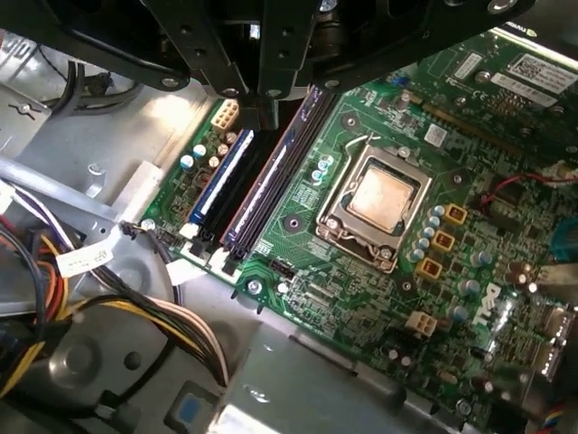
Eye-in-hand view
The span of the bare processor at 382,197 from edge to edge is 0.032 m.
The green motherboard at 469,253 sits 0.213 m from the camera.
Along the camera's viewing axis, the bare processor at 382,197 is 0.213 m out.
